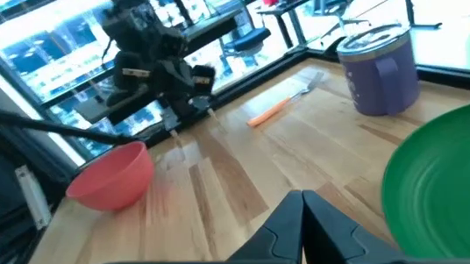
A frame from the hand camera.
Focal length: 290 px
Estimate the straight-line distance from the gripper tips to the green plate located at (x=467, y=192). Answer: 9.4 inches
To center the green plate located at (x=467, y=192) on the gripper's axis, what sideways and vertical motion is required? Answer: 6.8 inches right, 2.9 inches down
